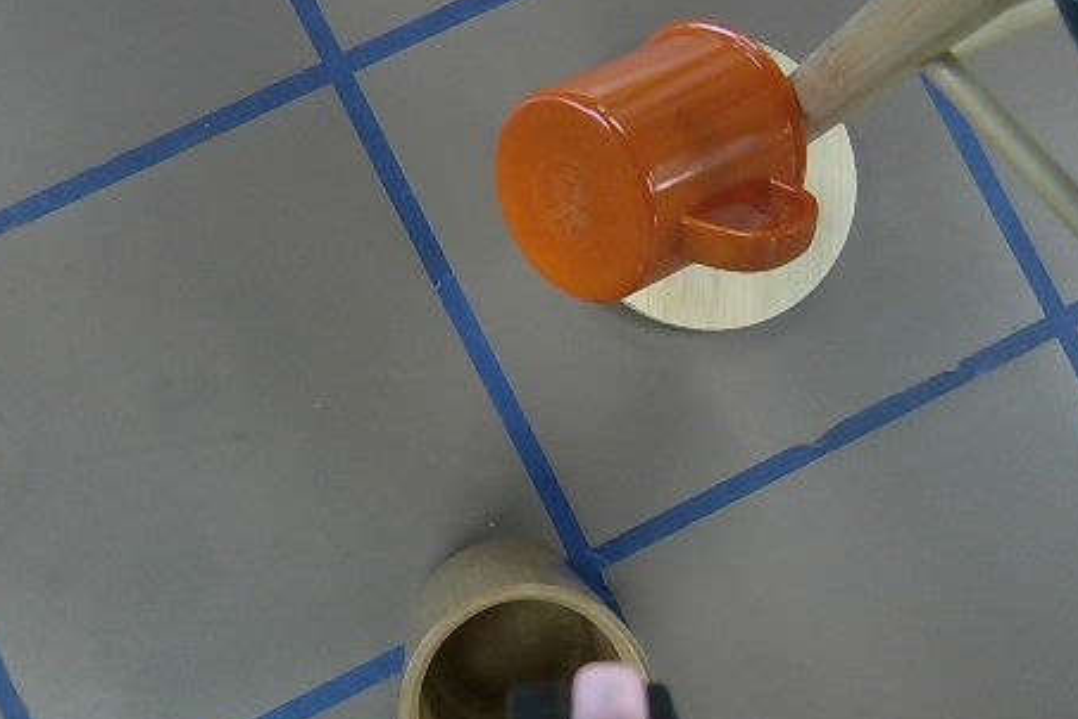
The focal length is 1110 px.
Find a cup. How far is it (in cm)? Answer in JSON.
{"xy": [653, 165], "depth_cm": 30.4}
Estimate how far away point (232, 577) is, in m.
0.460
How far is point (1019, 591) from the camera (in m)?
0.480
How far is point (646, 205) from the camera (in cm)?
30.4
